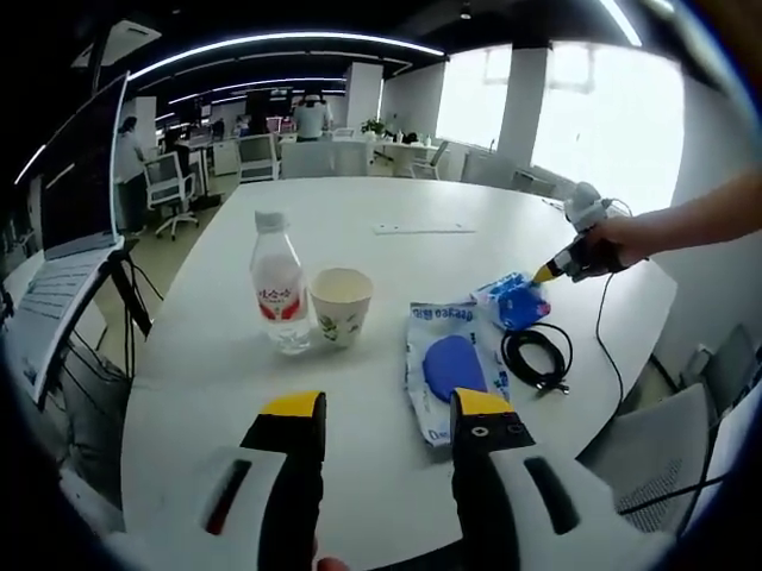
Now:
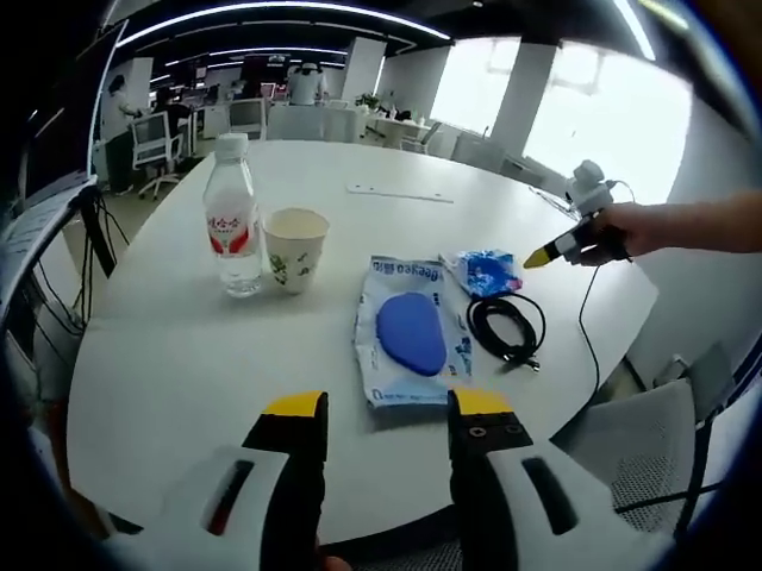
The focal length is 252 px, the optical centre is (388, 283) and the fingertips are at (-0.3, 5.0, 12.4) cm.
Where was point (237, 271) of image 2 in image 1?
[287, 332]
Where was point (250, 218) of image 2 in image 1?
[300, 286]
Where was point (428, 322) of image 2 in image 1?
[468, 362]
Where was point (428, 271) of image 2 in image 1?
[463, 313]
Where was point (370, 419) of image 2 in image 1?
[428, 456]
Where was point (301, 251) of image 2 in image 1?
[351, 312]
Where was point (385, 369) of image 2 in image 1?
[436, 410]
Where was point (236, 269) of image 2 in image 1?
[285, 330]
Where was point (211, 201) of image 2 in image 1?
[258, 270]
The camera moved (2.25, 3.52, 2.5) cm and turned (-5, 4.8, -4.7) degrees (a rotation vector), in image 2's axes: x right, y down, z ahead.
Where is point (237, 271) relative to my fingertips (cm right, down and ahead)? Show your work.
Match in image 1: (287, 332)
Lens distortion: too large to triangulate
Estimated depth ≈ 22.9 cm
Right of the camera ≈ -15.8 cm
Down from the camera ≈ -1.2 cm
Offset = (right, down, depth) - fingertips = (-15.8, -1.2, 22.9) - (-0.3, 5.0, 12.4) = (-15.5, -6.2, 10.5) cm
If I closed now, would that point be between the fingertips? no
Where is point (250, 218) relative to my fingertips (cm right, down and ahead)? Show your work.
Match in image 1: (300, 286)
Lens distortion: too large to triangulate
Estimated depth ≈ 20.4 cm
Right of the camera ≈ -12.9 cm
Down from the camera ≈ -6.1 cm
Offset = (right, down, depth) - fingertips = (-12.9, -6.1, 20.4) - (-0.3, 5.0, 12.4) = (-12.6, -11.1, 8.0) cm
If I closed now, would that point be between the fingertips? no
